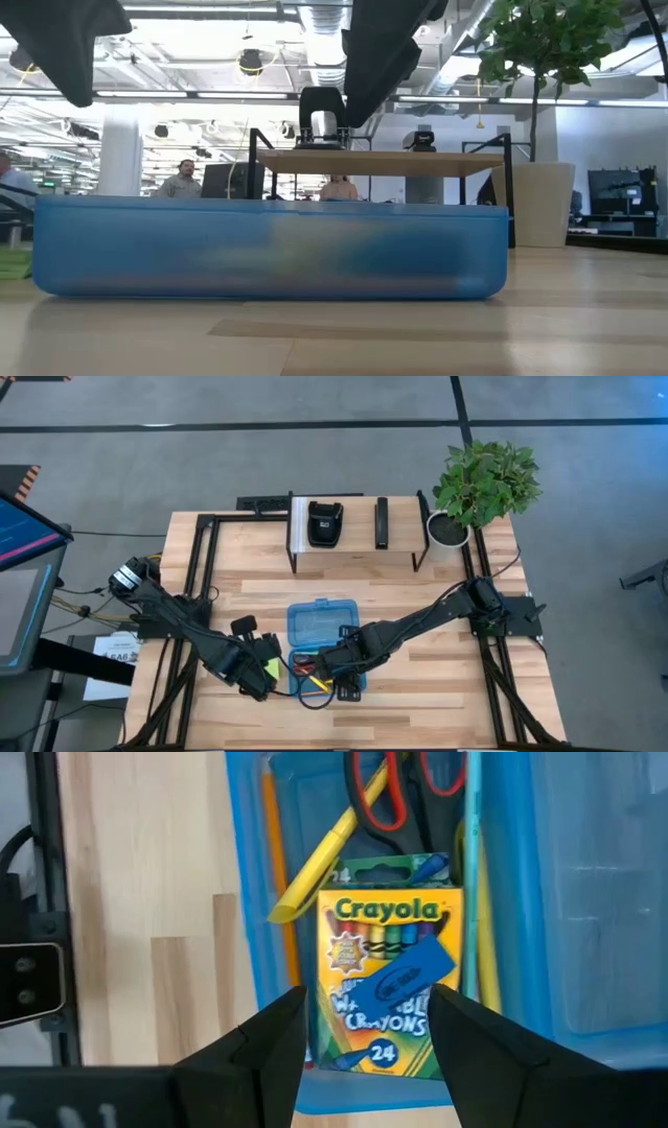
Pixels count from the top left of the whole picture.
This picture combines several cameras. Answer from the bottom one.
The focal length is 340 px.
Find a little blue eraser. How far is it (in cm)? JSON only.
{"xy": [412, 974], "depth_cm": 16.4}
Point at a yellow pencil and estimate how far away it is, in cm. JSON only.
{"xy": [319, 860], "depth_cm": 19.3}
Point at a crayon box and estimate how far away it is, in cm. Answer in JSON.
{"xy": [345, 981], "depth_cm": 17.6}
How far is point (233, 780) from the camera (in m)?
0.177
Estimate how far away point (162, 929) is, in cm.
21.8
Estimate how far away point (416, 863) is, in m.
0.183
